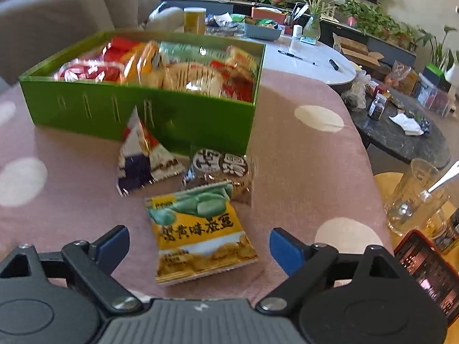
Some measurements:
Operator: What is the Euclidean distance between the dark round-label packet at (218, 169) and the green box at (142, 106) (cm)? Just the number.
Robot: 8.7
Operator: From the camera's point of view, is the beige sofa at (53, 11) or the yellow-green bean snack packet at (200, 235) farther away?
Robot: beige sofa
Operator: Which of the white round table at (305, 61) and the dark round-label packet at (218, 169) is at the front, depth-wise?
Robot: dark round-label packet
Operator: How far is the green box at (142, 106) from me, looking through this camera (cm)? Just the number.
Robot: 21.5
